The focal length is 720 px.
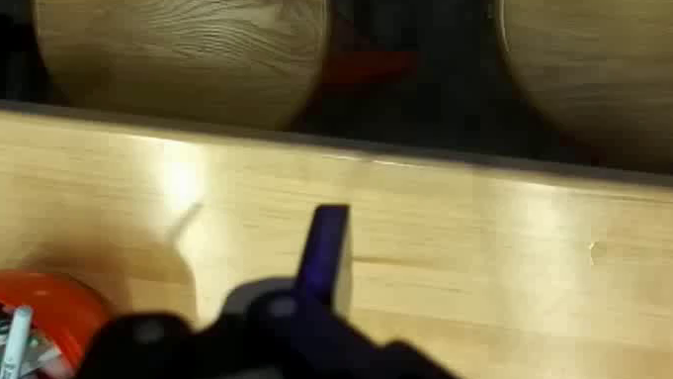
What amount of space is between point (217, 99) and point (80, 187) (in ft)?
1.098

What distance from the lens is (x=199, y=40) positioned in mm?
795

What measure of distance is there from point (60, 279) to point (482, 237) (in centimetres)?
26.6

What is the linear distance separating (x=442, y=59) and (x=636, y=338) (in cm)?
101.4

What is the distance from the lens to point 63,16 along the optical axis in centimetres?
82.4

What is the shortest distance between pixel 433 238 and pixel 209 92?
0.434 m

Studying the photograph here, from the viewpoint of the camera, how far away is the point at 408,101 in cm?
141.8

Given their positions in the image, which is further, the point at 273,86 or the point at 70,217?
the point at 273,86

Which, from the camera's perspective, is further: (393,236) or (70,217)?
(70,217)

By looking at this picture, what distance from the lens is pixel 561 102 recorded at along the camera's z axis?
722 mm

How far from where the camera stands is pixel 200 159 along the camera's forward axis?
18.39 inches

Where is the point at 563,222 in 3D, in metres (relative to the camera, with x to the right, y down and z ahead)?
(0.137, 0.020, 0.426)

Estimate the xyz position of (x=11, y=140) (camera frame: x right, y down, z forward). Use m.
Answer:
(-0.207, -0.033, 0.492)

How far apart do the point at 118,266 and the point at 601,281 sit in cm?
30.8

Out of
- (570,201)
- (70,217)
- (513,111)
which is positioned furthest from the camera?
(513,111)

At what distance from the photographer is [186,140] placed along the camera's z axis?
46.7cm

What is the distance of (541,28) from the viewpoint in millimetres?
708

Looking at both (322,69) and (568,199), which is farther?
(322,69)

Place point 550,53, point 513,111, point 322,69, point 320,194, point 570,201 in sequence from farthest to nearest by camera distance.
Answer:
1. point 513,111
2. point 322,69
3. point 550,53
4. point 320,194
5. point 570,201

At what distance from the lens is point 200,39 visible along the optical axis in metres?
0.794

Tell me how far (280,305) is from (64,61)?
793mm

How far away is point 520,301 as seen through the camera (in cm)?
44.1

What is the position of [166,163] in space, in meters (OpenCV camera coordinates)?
(-0.106, -0.017, 0.472)
